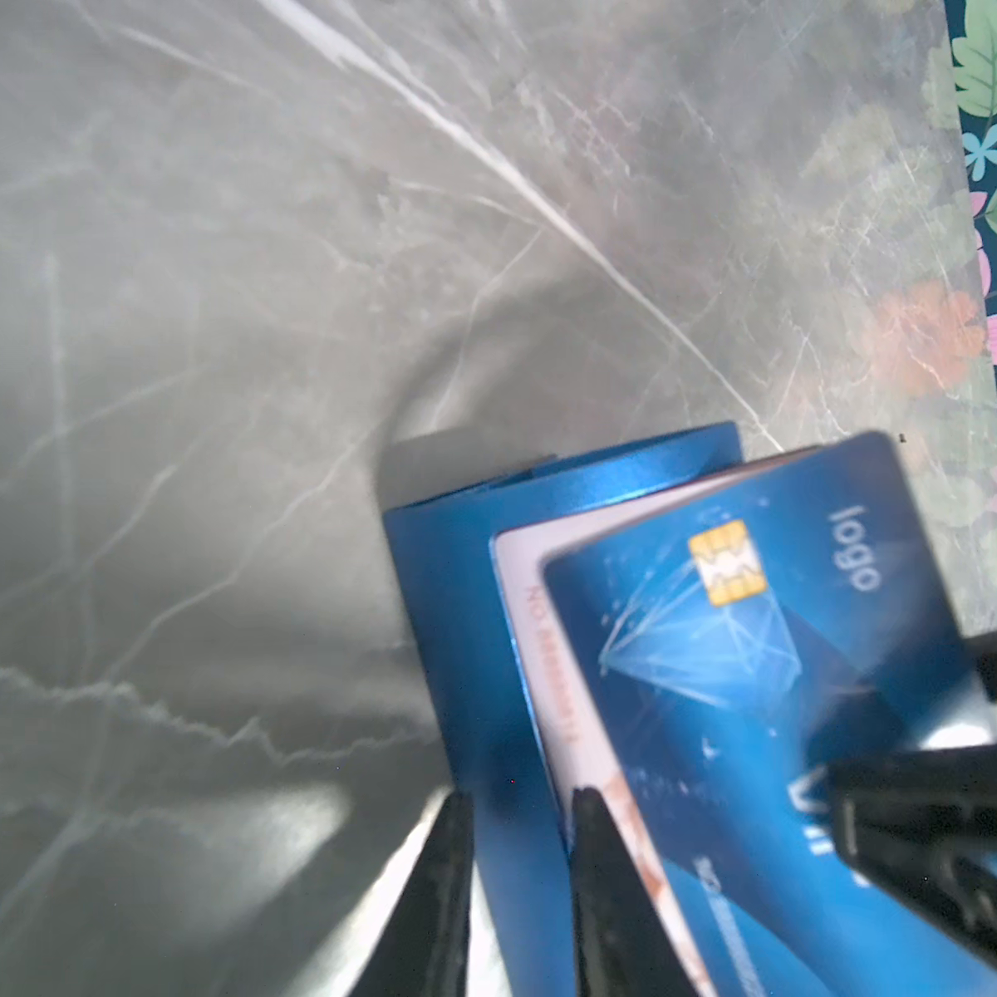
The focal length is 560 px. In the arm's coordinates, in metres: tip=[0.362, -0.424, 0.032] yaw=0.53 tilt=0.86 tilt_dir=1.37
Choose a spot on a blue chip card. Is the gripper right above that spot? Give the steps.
Blue chip card: at (725, 604)
Spot straight below the gripper: (521, 824)
Error right in the picture: about 0.014 m
Error up in the picture: about 0.034 m
Picture right, in the arm's axes = (cos(yaw), sin(yaw)) = (cos(0.53), sin(0.53)) = (0.863, 0.506)
Picture up, in the arm's axes = (-sin(yaw), cos(yaw)) = (-0.506, 0.863)
Move = error right * picture right + error up * picture up = 0.014 * (0.863, 0.506) + 0.034 * (-0.506, 0.863) = (-0.005, 0.036) m
New position = tip + move = (0.362, -0.424) + (-0.005, 0.036) = (0.357, -0.388) m
Distance to move = sqrt((-0.005)^2 + 0.036^2) = 0.036 m
Lined up (within 0.02 m)? 0.036 >= 0.02, so no
